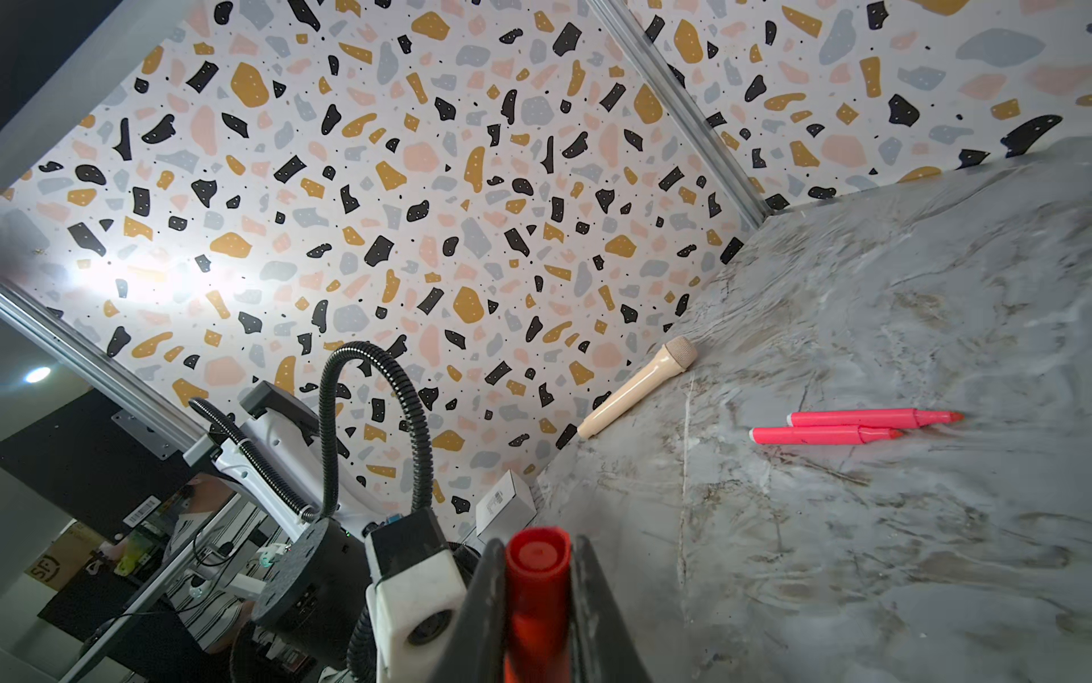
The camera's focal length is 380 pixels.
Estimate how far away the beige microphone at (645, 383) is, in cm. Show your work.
Real size ≈ 22.8 cm
Edge pixels: (586, 438), (690, 343)
Size in the image = √((690 - 586)² + (438 - 343)²) = 141 px
Depth = focal length · real size / size in the image = 380 · 22.8 / 141 = 61.4 cm
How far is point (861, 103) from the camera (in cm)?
51.0
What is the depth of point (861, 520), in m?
0.287
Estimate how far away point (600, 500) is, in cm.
53.1
